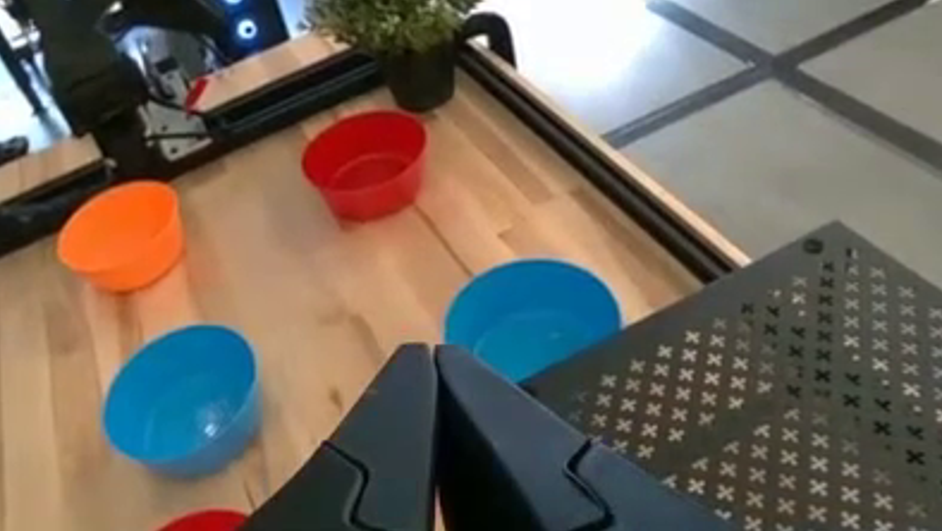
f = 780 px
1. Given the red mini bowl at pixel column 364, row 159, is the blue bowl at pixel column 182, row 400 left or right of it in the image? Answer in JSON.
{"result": "left"}
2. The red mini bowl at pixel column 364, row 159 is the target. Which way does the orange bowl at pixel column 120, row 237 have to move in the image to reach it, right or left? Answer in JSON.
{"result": "right"}
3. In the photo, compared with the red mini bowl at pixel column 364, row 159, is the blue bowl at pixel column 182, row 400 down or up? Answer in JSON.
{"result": "down"}
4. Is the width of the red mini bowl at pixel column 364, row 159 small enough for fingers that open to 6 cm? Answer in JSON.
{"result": false}
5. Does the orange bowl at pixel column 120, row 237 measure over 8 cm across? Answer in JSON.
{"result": true}
